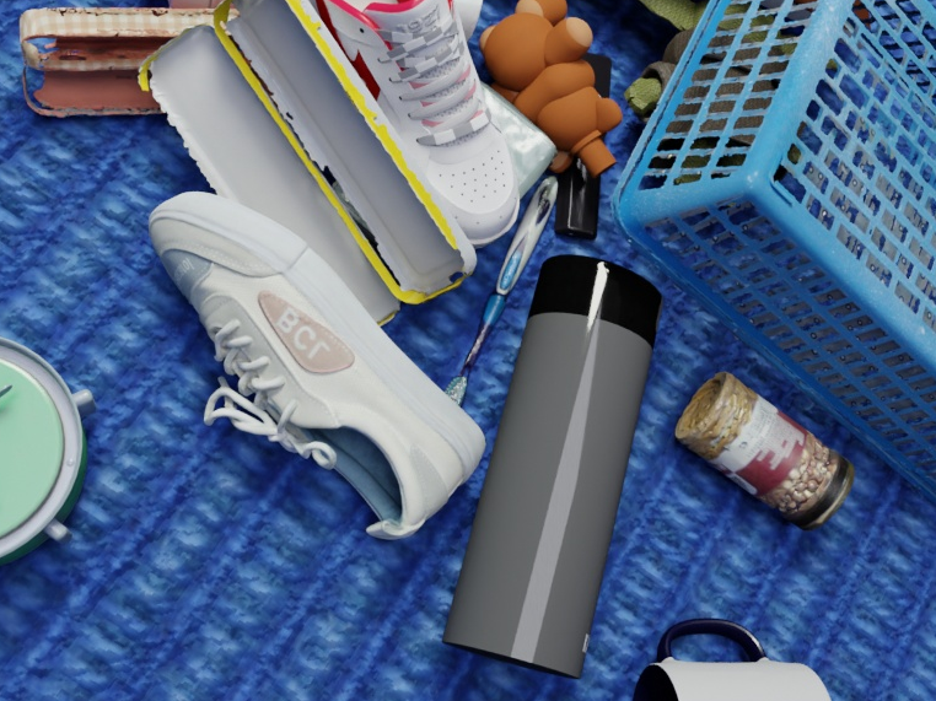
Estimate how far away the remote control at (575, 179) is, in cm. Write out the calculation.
Opposite edges: (595, 53), (574, 237)
True size across the view ≈ 13.0 cm
Apparent size = √((595 − 574)² + (237 − 53)²) = 185 px
Focal length ≈ 1130 px
Distance = focal length × true size / apparent size = 1130 × 13.0 / 185 = 79.4 cm
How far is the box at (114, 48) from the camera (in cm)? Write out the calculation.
Opposite edges: (19, 19), (211, 19)
True size across the view ≈ 11.8 cm
Apparent size = 211 − 19 = 192 px
Distance = focal length × true size / apparent size = 1130 × 11.8 / 192 = 69.4 cm
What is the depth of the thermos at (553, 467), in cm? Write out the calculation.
Opposite edges: (609, 264), (510, 662)
True size across the view ≈ 24.9 cm
Apparent size = √((609 − 510)² + (662 − 264)²) = 410 px
Distance = focal length × true size / apparent size = 1130 × 24.9 / 410 = 68.6 cm
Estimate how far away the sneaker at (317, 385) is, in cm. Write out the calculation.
Opposite edges: (149, 217), (429, 518)
True size across the view ≈ 23.6 cm
Apparent size = √((429 − 149)² + (518 − 217)²) = 411 px
Distance = focal length × true size / apparent size = 1130 × 23.6 / 411 = 64.9 cm
